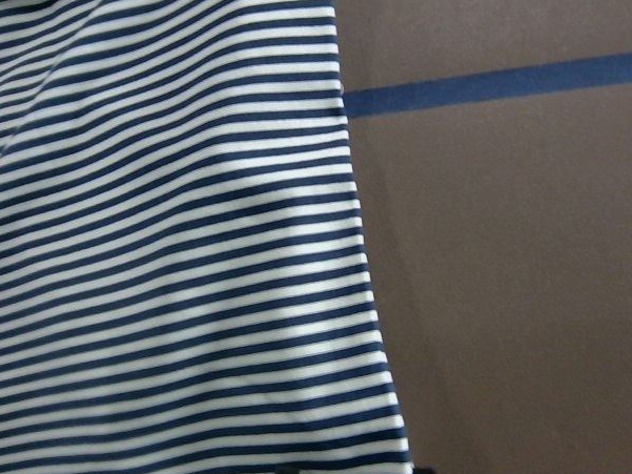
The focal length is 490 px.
> Work out how far the surface at (121, 356) is from the camera's viewpoint. Answer in cm. Digits only.
16.6
> 34 centimeters: is the surface at (222, 457) farther than that from the camera? Yes or no?
no
> Estimate, in the real 3D scene, the distance from the surface at (60, 324) to the surface at (310, 221). Answer in cm. Digits only.
9.8
> Distance of the surface at (422, 79) relative to the surface at (371, 14)? Answer in cm. Digits only.
3.2
> does the surface at (310, 221) sit further than 7 centimeters away from the lens
Yes or no?
yes
